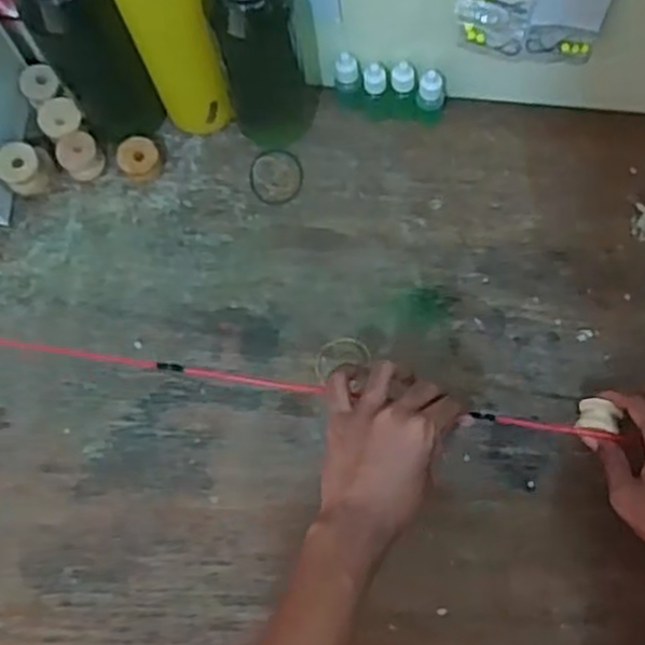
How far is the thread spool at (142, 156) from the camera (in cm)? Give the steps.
Opposite edges: (115, 158), (163, 158)
True size ≈ 4.0 cm
Size in pixels = 163 − 115 = 48 px
Focal length ≈ 810 px
Depth = focal length × true size ÷ size in pixels = 810 × 4.0 ÷ 48 = 67.5 cm
